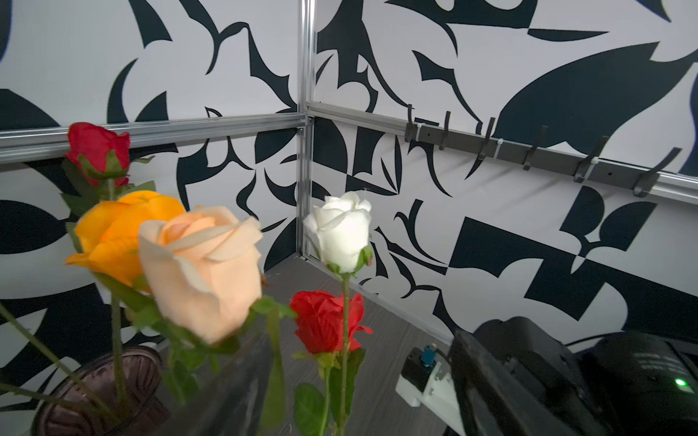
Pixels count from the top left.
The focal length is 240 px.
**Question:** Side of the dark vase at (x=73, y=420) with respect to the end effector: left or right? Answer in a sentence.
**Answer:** Aligning the TCP with the dark vase at (x=73, y=420) requires a shift to the left.

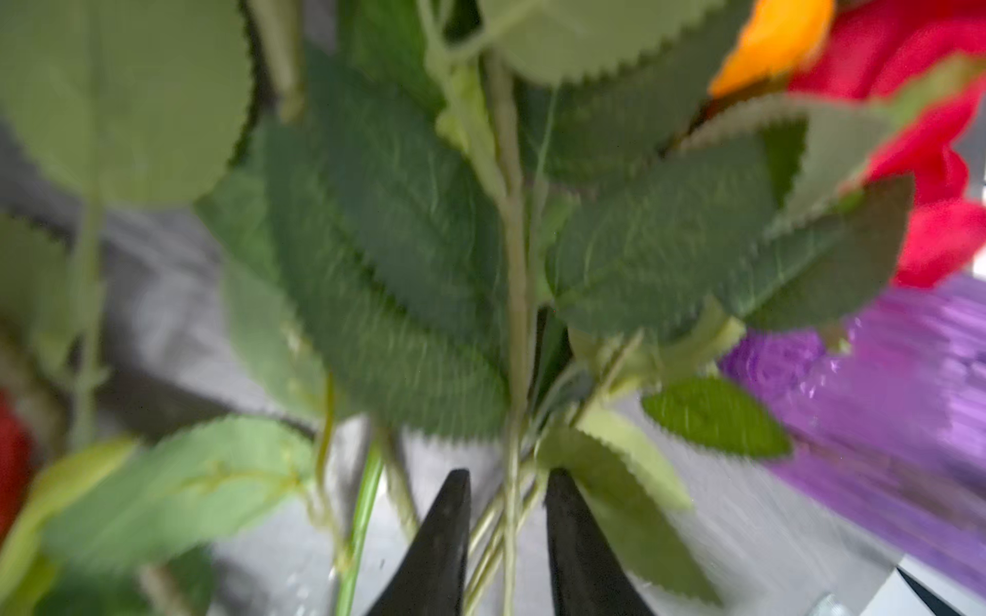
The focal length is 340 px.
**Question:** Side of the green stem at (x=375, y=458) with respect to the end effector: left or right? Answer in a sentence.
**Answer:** Aligning the TCP with the green stem at (x=375, y=458) requires a shift to the left.

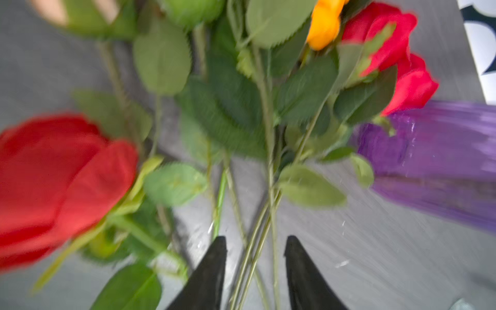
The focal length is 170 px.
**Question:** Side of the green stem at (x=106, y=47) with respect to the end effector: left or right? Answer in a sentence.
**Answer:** Aligning the TCP with the green stem at (x=106, y=47) requires a shift to the left.

